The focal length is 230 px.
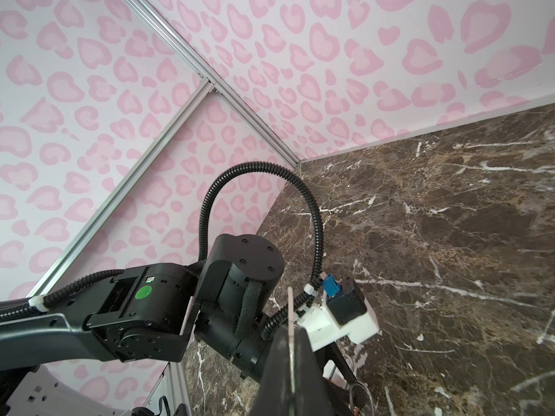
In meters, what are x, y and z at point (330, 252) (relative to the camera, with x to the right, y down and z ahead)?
(0.110, 0.086, 0.475)

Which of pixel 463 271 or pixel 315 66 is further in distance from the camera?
pixel 315 66

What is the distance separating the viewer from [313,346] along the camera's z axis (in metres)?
0.222

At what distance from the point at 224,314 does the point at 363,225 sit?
0.319m

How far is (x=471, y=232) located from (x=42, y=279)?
0.889 metres

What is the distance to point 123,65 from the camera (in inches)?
26.94

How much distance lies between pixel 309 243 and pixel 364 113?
324 millimetres

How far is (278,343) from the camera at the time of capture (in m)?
0.081

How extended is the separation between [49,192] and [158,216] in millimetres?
252

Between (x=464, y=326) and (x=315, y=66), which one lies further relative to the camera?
(x=315, y=66)

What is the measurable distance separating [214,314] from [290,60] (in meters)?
0.552

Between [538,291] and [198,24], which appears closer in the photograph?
[538,291]

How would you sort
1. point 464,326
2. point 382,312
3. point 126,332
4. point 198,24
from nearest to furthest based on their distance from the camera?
1. point 126,332
2. point 464,326
3. point 382,312
4. point 198,24

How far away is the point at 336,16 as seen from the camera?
0.424 m

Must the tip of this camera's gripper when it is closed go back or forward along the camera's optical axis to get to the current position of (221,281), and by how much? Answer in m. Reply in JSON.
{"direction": "forward", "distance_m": 0.115}

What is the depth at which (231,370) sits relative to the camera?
505 mm

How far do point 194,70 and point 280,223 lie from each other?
53.6cm

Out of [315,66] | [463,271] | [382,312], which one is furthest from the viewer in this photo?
[315,66]

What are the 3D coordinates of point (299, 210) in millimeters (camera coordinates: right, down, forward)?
(65, 9, 666)

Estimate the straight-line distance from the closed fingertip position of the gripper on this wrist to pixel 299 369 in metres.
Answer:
0.026

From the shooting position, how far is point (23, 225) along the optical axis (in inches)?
23.75

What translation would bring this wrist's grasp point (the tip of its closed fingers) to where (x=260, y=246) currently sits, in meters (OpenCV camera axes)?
(-0.021, -0.015, 0.141)

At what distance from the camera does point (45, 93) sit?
615mm

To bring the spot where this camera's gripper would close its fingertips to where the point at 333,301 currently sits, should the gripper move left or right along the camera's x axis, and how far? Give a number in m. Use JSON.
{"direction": "right", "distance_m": 0.049}

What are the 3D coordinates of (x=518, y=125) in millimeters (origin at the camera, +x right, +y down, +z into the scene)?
(354, -114, 323)

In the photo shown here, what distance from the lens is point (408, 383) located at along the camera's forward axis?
0.258 m

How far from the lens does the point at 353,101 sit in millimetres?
547
